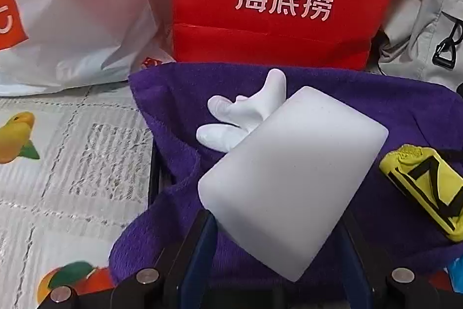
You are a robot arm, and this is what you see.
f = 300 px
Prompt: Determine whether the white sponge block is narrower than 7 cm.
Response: Yep.

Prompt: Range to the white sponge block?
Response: Approximately 10.6 cm.

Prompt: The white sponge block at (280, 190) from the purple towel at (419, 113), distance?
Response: Approximately 28.7 cm.

